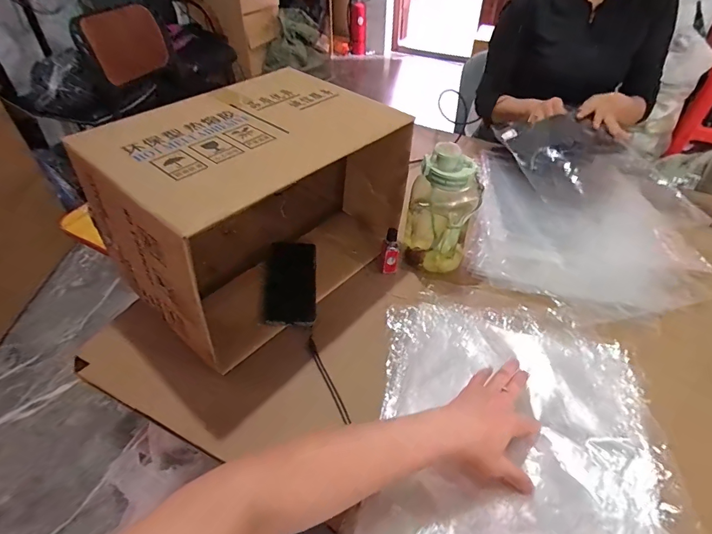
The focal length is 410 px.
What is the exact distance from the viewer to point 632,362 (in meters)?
0.584

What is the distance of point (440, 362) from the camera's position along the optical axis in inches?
22.52

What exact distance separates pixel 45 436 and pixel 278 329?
107.2 cm

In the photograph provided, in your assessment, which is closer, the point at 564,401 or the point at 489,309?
the point at 564,401

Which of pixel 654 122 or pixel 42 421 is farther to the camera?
pixel 654 122

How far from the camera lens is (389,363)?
588mm

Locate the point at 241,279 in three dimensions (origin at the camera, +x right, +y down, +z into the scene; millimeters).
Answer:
(-179, 19, 646)

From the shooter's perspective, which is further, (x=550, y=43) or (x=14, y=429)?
(x=14, y=429)

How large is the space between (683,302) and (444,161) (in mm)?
462

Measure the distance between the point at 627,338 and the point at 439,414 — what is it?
14.45 inches

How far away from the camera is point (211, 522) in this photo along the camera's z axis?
0.298m

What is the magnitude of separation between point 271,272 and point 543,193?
55.3 centimetres

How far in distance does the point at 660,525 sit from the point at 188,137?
698 mm

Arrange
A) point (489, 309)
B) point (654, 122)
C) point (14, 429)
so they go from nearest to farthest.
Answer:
point (489, 309) → point (14, 429) → point (654, 122)

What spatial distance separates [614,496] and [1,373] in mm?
1756

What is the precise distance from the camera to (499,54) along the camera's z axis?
41.72 inches

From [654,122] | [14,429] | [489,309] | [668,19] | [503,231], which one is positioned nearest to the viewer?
[489,309]

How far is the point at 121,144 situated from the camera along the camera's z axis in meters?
0.514

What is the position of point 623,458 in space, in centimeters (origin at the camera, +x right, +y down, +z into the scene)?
(30.9, 22.1, 47.8)

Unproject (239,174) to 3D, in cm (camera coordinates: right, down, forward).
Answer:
(-13.6, -10.9, 48.7)

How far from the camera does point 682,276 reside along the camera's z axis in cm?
72.5

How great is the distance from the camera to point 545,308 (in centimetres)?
65.8

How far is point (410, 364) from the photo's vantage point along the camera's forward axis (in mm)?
569
